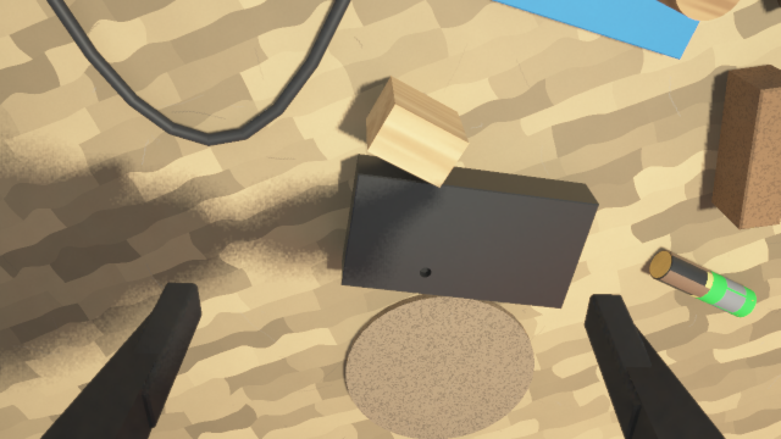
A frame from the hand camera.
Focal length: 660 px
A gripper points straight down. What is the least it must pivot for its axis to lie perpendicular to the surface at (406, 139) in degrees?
0°
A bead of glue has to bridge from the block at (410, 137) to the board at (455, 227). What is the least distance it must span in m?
0.005m
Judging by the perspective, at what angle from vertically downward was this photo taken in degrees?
30°
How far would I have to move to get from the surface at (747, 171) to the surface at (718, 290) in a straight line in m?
0.066m
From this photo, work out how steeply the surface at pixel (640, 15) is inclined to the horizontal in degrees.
0°
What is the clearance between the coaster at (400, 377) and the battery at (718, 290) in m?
0.063m
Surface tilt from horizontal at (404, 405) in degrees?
0°
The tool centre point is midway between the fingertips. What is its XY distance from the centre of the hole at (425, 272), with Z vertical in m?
0.059m
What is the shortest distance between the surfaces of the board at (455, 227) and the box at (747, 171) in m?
0.055m
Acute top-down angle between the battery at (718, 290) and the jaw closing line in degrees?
26°
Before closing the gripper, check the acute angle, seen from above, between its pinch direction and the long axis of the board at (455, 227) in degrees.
8°
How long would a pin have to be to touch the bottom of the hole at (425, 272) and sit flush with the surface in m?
0.004m
